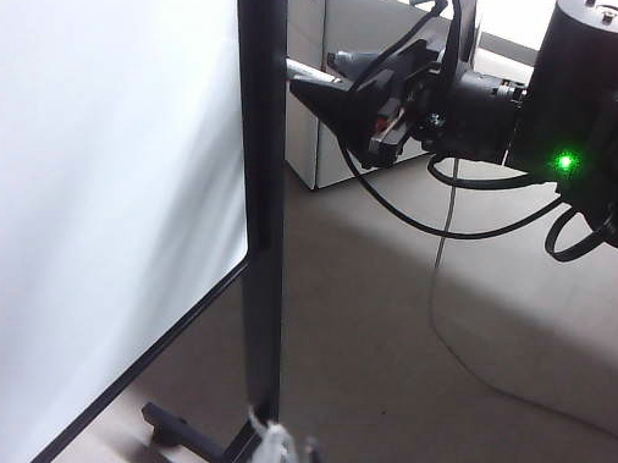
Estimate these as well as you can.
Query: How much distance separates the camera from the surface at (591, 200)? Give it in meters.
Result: I'd say 0.33 m.
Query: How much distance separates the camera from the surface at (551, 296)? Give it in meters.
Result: I'd say 1.41 m.
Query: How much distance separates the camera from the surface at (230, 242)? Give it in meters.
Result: I'd say 0.50 m.
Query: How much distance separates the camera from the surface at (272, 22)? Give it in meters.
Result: I'd say 0.39 m.
